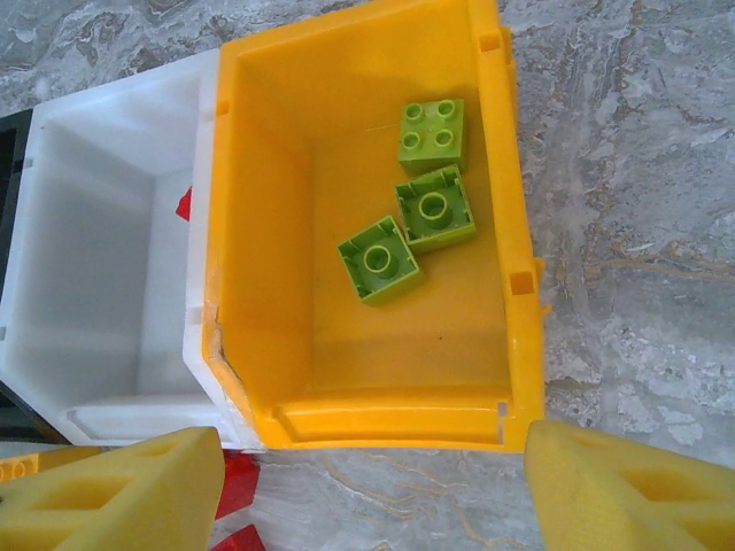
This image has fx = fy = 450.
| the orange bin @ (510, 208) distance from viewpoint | 0.14 m |
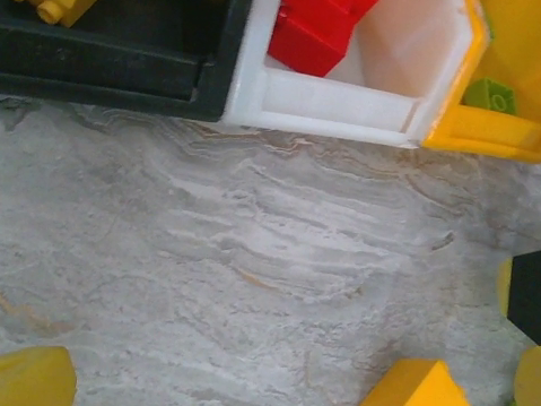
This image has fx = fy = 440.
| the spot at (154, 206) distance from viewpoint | 0.21 m |
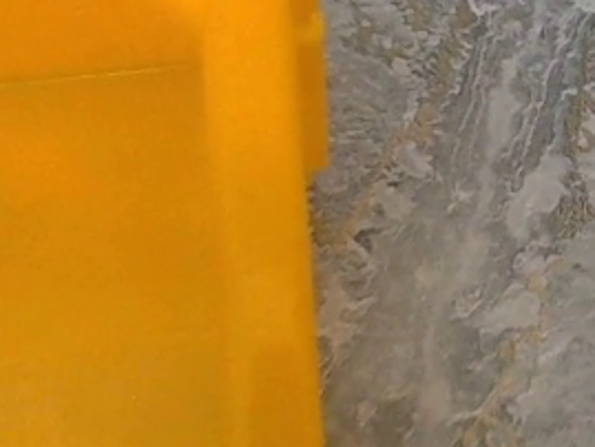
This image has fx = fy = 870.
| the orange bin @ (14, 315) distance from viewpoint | 0.16 m |
